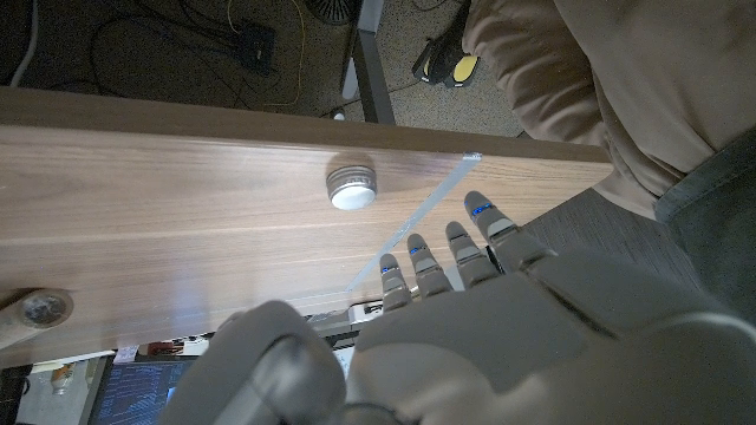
the small round silver-white bottle cap est. width: 0.04m
